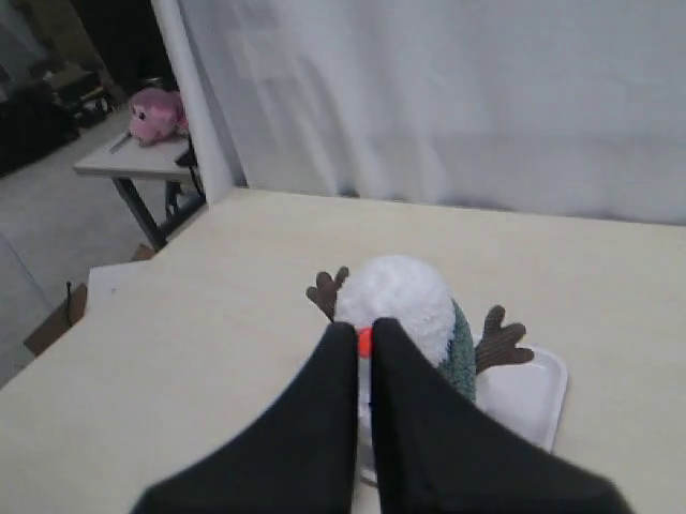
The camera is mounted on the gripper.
Query: Compute the depth of the pink plush toy in camera coordinates.
Result: 125 cm
Query: Does this frame include the snowman? Write 1 for yes and 0 for no.
Result: 1
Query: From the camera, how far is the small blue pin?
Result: not found
